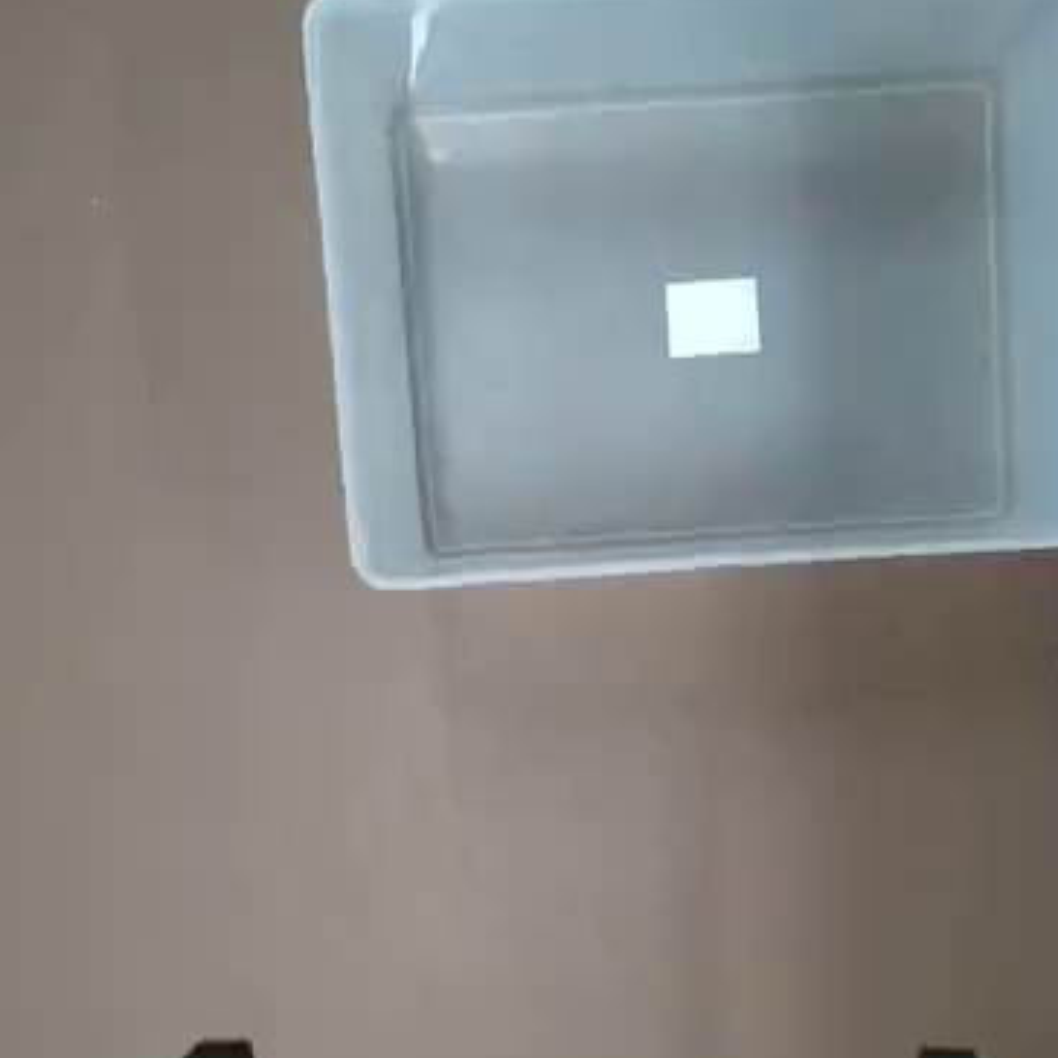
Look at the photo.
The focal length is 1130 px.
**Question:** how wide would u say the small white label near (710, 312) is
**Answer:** It's about 4.3 cm across.

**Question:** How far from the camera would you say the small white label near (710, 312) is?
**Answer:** About 56.0 cm from the camera.

